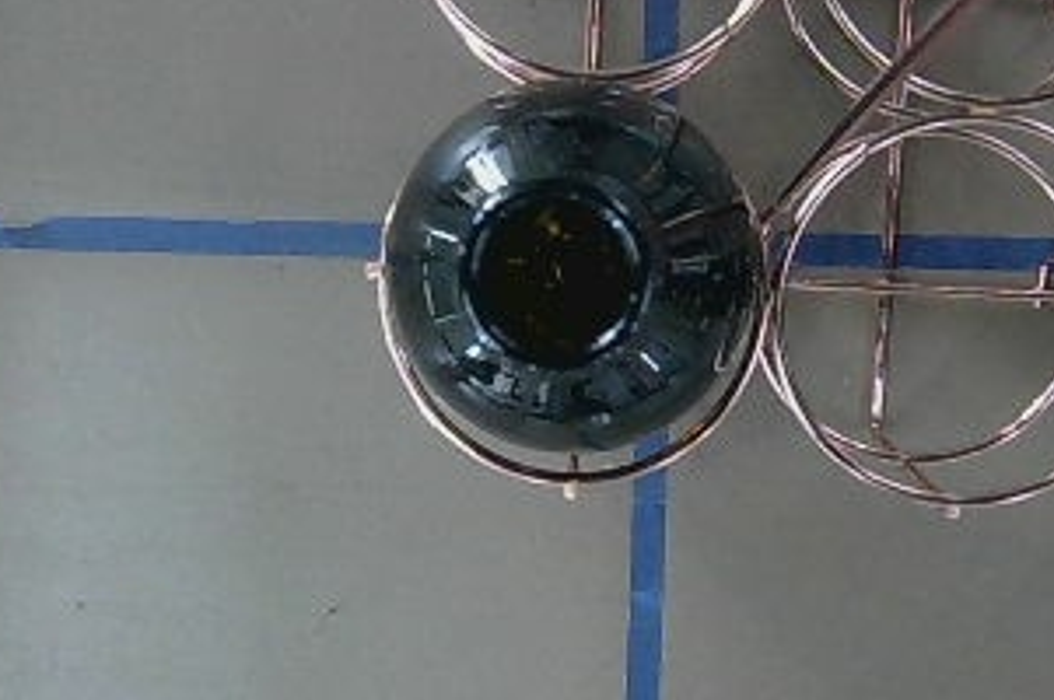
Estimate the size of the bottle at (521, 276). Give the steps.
Real size ≈ 7.1 cm
Endpoints: (389, 295), (757, 243)
Size in the image = √((757 - 389)² + (295 - 243)²) = 372 px
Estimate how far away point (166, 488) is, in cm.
47.4
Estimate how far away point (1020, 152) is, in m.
0.46
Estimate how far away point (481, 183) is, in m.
0.29
